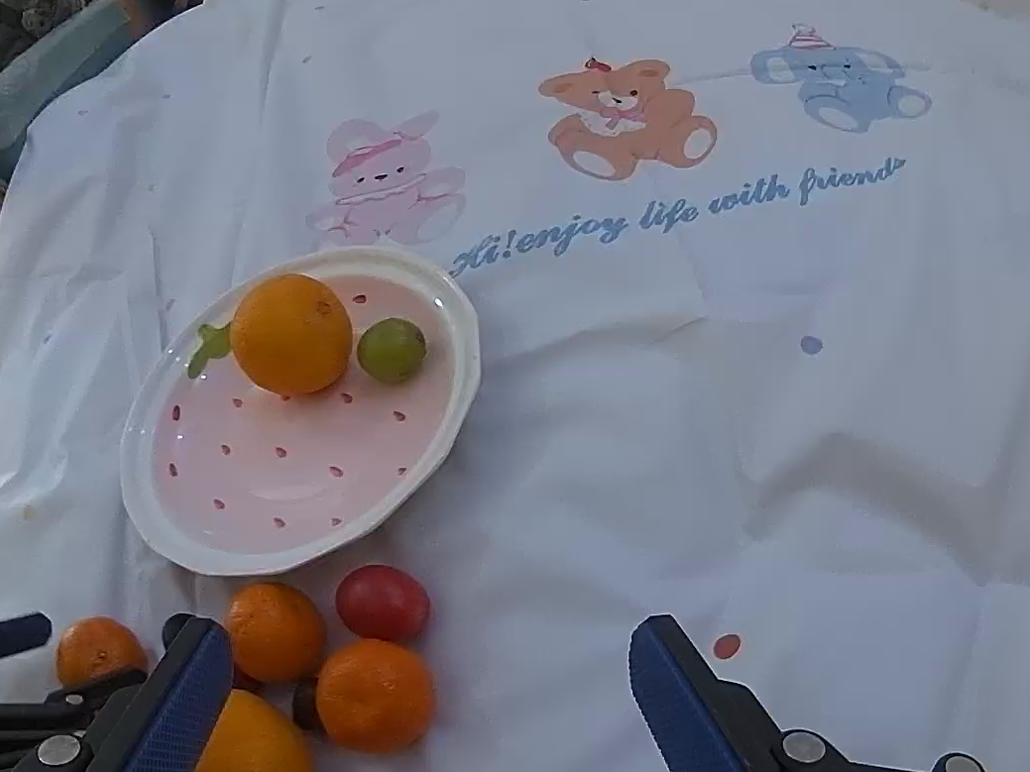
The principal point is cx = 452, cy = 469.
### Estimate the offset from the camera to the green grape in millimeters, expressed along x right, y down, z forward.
-19, -55, 287

